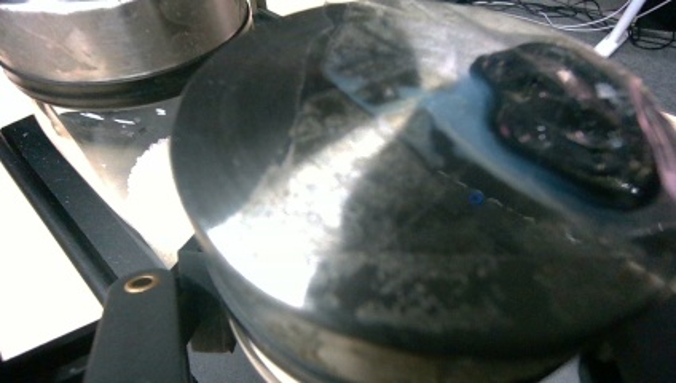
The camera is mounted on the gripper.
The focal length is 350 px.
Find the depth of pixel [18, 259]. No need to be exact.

Maybe 7 inches.

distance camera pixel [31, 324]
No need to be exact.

It's 6 inches away.

